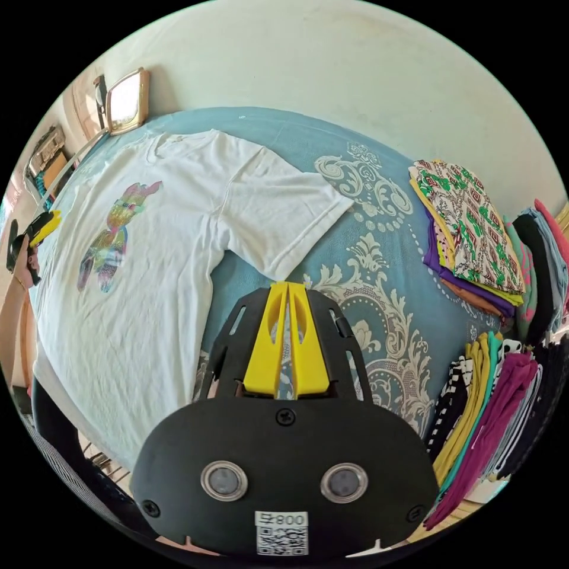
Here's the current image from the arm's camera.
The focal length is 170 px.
### Is the spot at column 376, row 170 more distant from the camera than 540 mm? Return a boolean.
False

### Say whether the spot at column 400, row 200 sits closer to the lens than the spot at column 214, row 303 does. Return a boolean.
False

### Need depth of the spot at column 389, row 339 from the camera. In millimetres, please.
Around 215 mm

### Measure the straight-line distance from the spot at column 214, row 303 to the spot at column 214, row 305. In millimetres, please.
Around 3 mm

